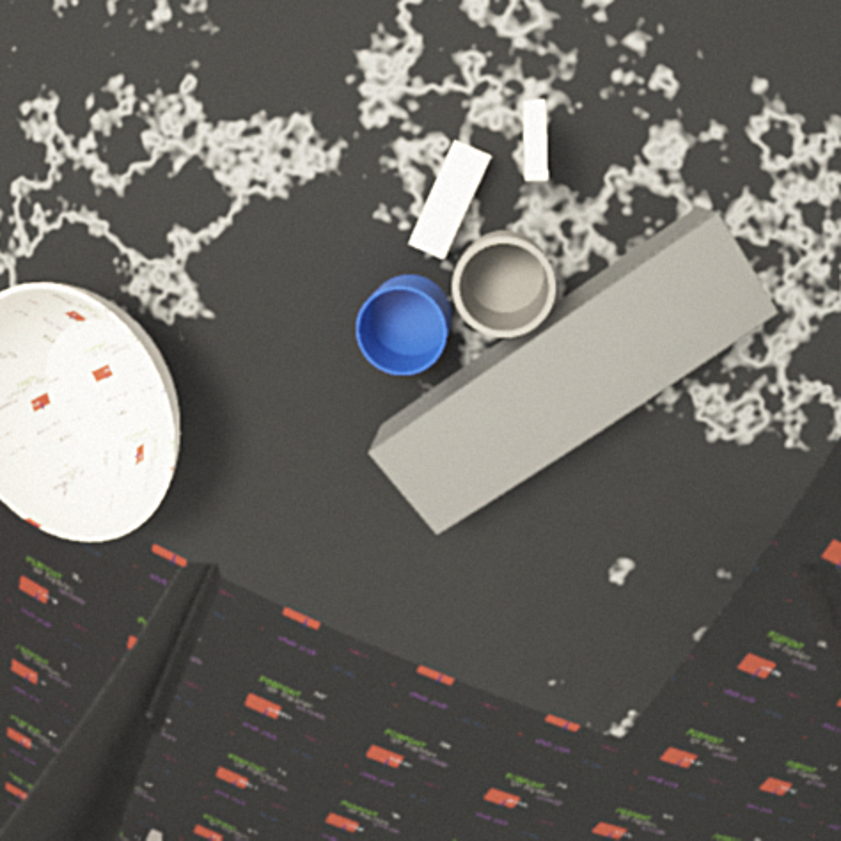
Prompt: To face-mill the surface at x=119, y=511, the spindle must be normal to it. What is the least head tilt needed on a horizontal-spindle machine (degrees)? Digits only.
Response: 24

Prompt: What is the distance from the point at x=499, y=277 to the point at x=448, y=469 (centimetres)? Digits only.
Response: 10.8

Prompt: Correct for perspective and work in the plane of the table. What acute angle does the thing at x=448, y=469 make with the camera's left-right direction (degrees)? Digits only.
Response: 38

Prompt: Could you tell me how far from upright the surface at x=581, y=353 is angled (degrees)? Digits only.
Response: 90

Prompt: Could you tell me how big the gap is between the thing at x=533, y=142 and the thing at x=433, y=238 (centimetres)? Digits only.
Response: 1.8

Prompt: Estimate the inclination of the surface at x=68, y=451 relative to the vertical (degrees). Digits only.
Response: 40

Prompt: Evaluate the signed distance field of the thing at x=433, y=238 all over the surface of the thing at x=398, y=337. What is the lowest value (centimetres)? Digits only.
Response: 1.7

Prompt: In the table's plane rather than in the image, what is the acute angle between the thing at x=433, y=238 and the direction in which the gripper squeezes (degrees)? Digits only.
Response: 65

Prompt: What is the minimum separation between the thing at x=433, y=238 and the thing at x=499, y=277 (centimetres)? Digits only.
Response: 0.9

